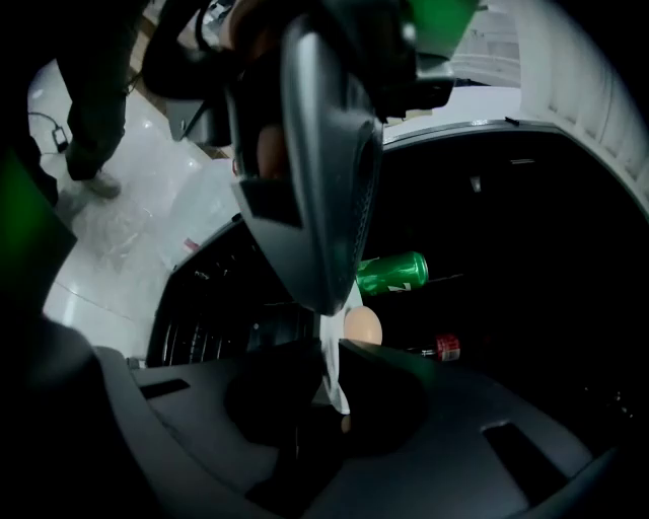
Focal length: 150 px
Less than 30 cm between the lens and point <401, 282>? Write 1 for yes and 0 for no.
1

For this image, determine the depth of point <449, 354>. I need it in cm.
around 19.8 cm

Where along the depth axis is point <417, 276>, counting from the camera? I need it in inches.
around 7.9 in

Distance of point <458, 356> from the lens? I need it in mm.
around 192 mm

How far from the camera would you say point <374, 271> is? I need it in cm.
around 23.4 cm

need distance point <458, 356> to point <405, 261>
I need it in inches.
around 7.9 in

